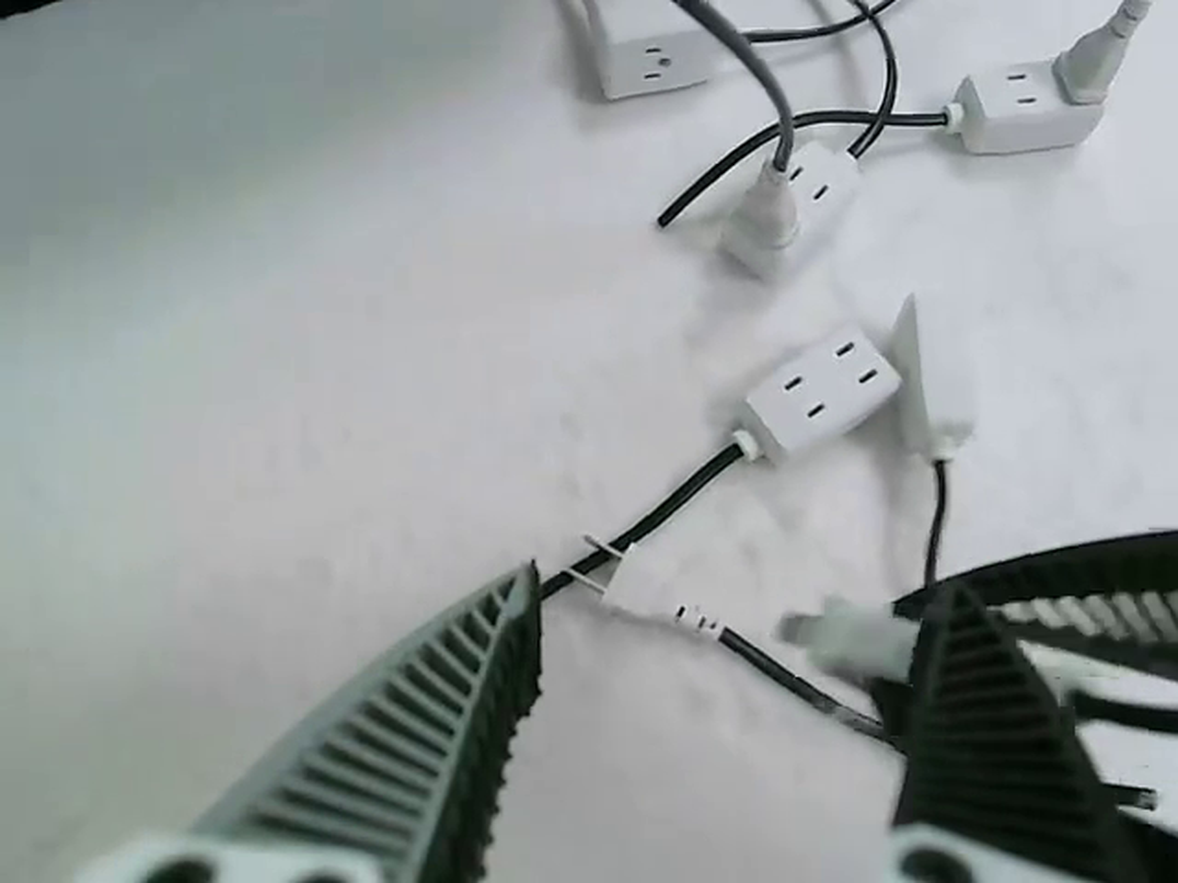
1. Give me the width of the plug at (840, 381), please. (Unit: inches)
1.1
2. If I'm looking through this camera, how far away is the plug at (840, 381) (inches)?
10.3
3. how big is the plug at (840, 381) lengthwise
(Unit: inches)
1.8
